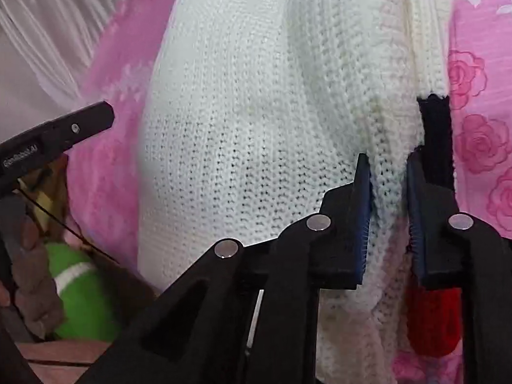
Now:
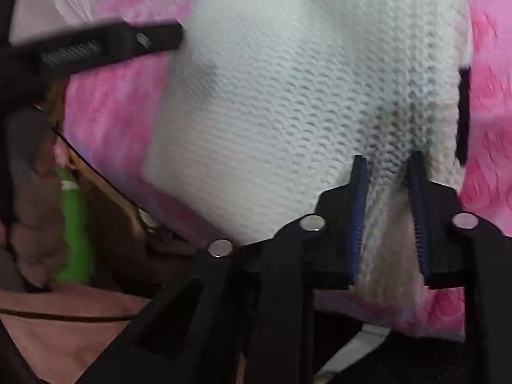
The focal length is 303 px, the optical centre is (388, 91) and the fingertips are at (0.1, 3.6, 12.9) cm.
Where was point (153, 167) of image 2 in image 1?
[144, 261]
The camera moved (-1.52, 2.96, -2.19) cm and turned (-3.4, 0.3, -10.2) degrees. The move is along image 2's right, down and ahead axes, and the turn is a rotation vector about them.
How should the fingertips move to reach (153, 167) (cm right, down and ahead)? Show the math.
Match in image 1: (144, 261)
Lens distortion: too large to triangulate
Estimated depth ≈ 15.8 cm
Right of the camera ≈ -16.3 cm
Down from the camera ≈ 5.3 cm
From the fingertips = (right, down, depth) − fingertips = (-16.3, 5.3, 15.8) − (0.1, 3.6, 12.9) = (-16.4, 1.7, 2.9) cm
Would closing now pinch that exact spot? no
